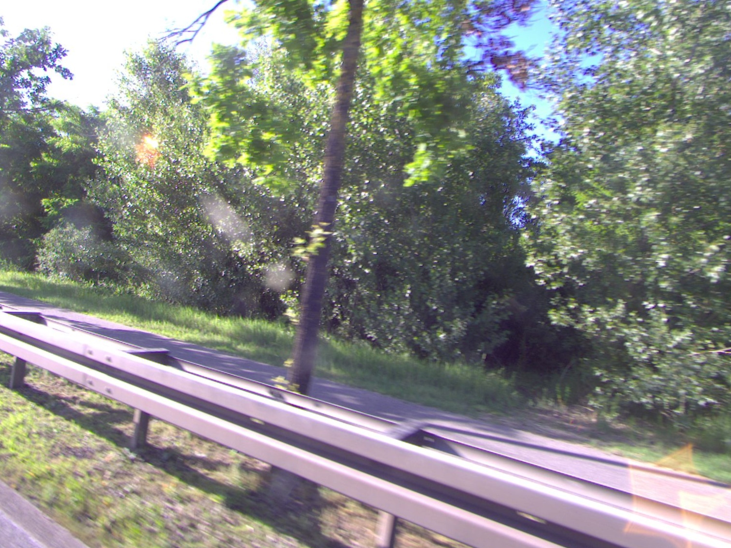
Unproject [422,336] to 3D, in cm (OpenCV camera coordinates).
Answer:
(97, 104, 837)

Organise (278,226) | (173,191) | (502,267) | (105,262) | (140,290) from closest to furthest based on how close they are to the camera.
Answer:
(502,267) → (278,226) → (173,191) → (105,262) → (140,290)

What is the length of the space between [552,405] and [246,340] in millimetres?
5414

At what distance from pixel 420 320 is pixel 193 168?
6.51 meters

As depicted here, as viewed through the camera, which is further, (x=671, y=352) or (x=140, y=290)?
(x=140, y=290)

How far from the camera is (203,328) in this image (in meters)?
10.0

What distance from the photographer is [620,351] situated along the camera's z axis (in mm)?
7813

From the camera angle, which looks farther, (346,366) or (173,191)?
(173,191)

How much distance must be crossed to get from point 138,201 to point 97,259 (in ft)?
14.2

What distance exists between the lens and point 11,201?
23.4 meters

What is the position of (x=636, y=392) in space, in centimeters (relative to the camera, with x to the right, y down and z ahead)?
(329, 140, 605)

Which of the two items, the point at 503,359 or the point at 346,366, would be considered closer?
the point at 346,366

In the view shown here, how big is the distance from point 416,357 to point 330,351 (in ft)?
4.89

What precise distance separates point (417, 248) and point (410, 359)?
2.24m

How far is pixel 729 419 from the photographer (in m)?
6.28

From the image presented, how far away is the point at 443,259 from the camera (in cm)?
856

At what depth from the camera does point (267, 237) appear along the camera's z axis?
37.7ft

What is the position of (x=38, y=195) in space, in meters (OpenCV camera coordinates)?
(-17.62, -4.08, 24.80)

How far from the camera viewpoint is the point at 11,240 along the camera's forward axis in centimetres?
2891

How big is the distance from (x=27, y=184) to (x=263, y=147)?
1014 inches

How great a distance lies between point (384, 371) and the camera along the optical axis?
7.53m

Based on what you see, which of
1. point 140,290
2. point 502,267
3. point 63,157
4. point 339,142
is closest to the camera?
point 339,142

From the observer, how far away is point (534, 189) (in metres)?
6.64
